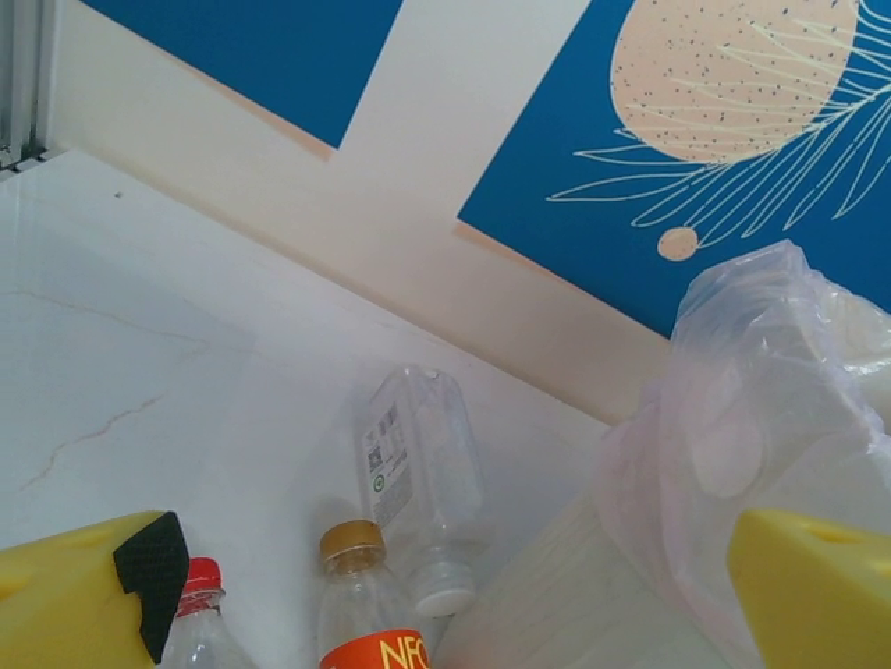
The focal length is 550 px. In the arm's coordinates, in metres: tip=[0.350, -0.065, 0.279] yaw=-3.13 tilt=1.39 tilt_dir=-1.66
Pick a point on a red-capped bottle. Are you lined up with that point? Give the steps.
Red-capped bottle: pixel (199, 600)
Where the gripper would land if it went straight down: below the image
Error right in the image: about -0.018 m
Error up in the image: about 0.079 m
Image right, in the arm's axes = (cos(yaw), sin(yaw)) = (cos(-3.13), sin(-3.13)) = (-1.000, -0.012)
Image up, in the arm's axes = (-sin(yaw), cos(yaw)) = (0.012, -1.000)
Move = error right * image right + error up * image up = -0.018 * (-1.000, -0.012) + 0.079 * (0.012, -1.000) = (0.019, -0.079) m
Target = tip + move = (0.350, -0.065) + (0.019, -0.079) = (0.369, -0.144) m
Distance to move = sqrt(0.019^2 + (-0.079)^2) = 0.081 m
Lined up (within 0.02 m)? 0.081 >= 0.02, so no
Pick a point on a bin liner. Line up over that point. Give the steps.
Bin liner: pixel (752, 404)
Where the gripper would land if it went straight down: below the image
Error right in the image: about 0.106 m
Error up in the image: about 0.076 m
Image right, in the arm's axes = (cos(yaw), sin(yaw)) = (cos(-3.13), sin(-3.13)) = (-1.000, -0.012)
Image up, in the arm's axes = (-sin(yaw), cos(yaw)) = (0.012, -1.000)
Move = error right * image right + error up * image up = 0.106 * (-1.000, -0.012) + 0.076 * (0.012, -1.000) = (-0.105, -0.077) m
Target = tip + move = (0.350, -0.065) + (-0.105, -0.077) = (0.245, -0.142) m
Distance to move = sqrt((-0.105)^2 + (-0.077)^2) = 0.130 m
Lined up before moving (within 0.02 m)? 0.130 >= 0.02, so no
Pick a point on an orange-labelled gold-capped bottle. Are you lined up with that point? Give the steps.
Orange-labelled gold-capped bottle: pixel (365, 622)
Where the gripper would land if it went straight down: below the image
Error right in the image: about 0.068 m
Error up in the image: about 0.087 m
Image right, in the arm's axes = (cos(yaw), sin(yaw)) = (cos(-3.13), sin(-3.13)) = (-1.000, -0.012)
Image up, in the arm's axes = (-sin(yaw), cos(yaw)) = (0.012, -1.000)
Move = error right * image right + error up * image up = 0.068 * (-1.000, -0.012) + 0.087 * (0.012, -1.000) = (-0.067, -0.088) m
Target = tip + move = (0.350, -0.065) + (-0.067, -0.088) = (0.283, -0.153) m
Distance to move = sqrt((-0.067)^2 + (-0.088)^2) = 0.111 m
Lined up (within 0.02 m)? 0.111 >= 0.02, so no
